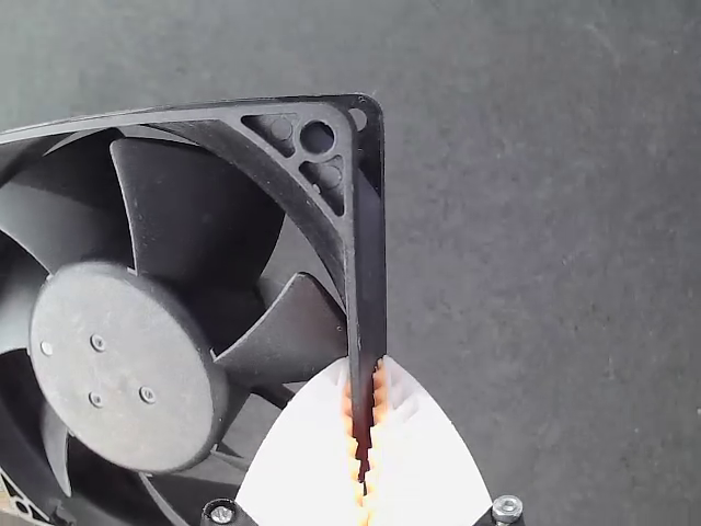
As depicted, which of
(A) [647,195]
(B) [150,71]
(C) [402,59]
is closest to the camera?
(A) [647,195]

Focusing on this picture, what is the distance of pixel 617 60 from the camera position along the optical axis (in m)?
0.25

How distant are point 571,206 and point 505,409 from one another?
9.9cm

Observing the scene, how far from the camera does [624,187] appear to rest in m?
0.25

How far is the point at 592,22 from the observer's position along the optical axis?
25.0 cm

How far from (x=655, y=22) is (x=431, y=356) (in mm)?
205

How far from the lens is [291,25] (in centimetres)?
29.3

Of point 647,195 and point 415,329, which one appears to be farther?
point 415,329

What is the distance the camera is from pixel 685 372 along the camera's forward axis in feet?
0.80

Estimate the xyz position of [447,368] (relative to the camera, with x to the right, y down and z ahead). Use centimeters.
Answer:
(4.1, 4.3, 27.9)

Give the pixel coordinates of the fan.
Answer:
[164, 330]

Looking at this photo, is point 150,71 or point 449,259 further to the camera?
point 150,71

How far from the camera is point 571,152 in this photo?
0.847 ft

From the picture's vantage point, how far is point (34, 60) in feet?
1.16

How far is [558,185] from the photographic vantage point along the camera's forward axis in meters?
0.26

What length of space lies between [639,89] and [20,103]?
15.72 inches

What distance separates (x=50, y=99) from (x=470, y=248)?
293mm

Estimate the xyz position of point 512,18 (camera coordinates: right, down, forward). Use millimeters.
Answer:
(75, -126, 261)
